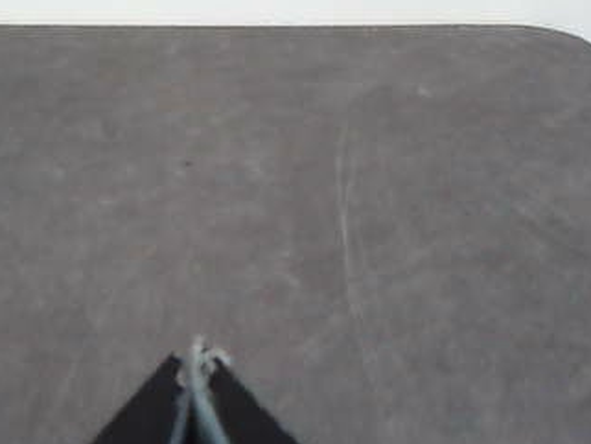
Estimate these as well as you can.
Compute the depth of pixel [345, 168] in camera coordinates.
Around 511 millimetres.

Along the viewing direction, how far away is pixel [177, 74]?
Around 633 millimetres.

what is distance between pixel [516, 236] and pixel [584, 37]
Around 426 millimetres.

